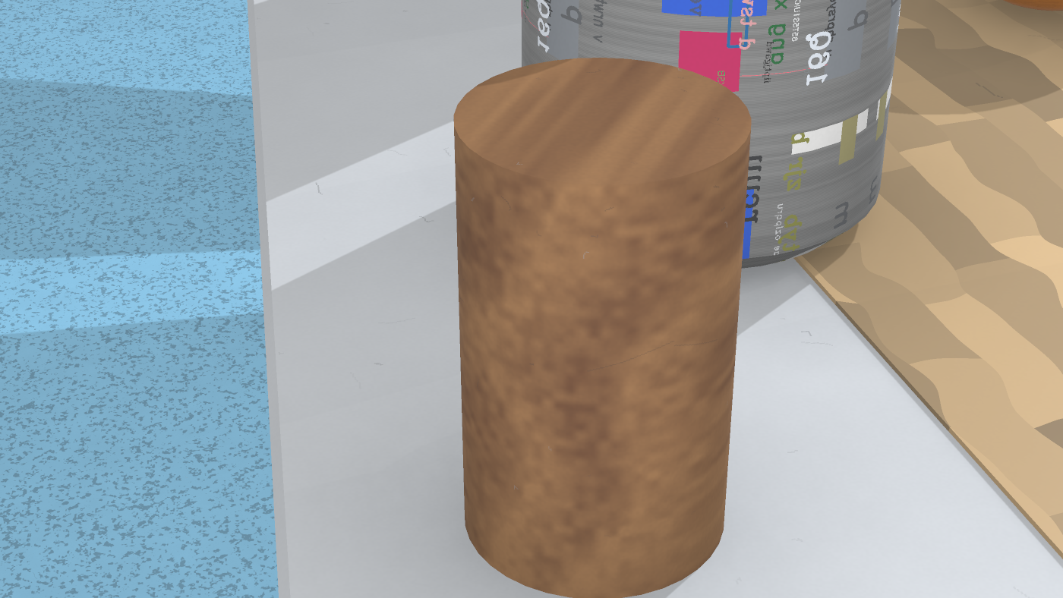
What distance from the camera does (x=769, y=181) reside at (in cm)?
36.7

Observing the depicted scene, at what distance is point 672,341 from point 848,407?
8.3 cm

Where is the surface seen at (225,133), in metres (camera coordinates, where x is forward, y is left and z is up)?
(2.100, 0.364, 0.198)

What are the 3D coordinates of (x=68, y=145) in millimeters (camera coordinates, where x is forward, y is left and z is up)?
(2073, 545, 181)

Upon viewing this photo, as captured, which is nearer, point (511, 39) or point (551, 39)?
point (551, 39)

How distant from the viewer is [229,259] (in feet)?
6.03

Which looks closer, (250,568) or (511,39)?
(511,39)

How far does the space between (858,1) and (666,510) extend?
12.5 centimetres

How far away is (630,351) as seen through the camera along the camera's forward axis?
0.878 feet

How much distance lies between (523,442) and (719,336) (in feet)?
0.12

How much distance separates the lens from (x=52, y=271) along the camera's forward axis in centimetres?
181.9

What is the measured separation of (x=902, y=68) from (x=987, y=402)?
0.16m

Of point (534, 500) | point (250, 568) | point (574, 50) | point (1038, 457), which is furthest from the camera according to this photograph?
point (250, 568)

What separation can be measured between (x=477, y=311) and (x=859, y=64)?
0.419 feet

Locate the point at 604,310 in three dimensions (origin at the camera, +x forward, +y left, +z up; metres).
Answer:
(0.263, -0.011, -0.002)

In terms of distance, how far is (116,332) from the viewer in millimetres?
1718

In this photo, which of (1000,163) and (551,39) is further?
(1000,163)

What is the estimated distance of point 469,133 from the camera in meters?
0.27

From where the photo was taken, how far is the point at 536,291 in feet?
0.87

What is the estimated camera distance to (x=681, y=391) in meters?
0.28

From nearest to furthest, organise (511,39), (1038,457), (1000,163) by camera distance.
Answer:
(1038,457) < (1000,163) < (511,39)

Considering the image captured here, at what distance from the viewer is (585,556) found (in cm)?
28.8

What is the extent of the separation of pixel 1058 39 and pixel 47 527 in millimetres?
1139
